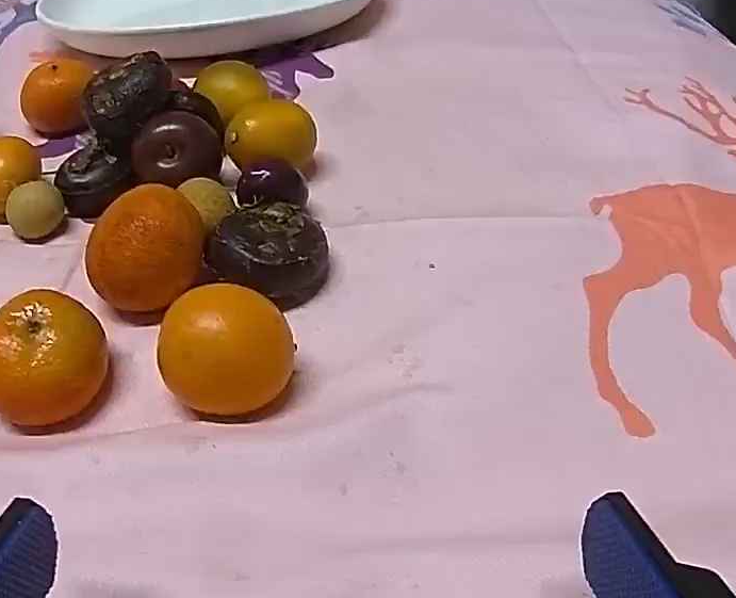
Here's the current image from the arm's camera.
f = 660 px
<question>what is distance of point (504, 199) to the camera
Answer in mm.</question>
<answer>268mm.</answer>
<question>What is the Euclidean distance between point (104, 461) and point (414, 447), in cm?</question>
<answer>8.4cm.</answer>
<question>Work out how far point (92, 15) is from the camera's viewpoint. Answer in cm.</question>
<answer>44.6cm.</answer>
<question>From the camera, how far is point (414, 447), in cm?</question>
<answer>17.6cm.</answer>
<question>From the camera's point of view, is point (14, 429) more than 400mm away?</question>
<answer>No.</answer>
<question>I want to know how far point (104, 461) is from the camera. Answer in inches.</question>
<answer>6.3in.</answer>
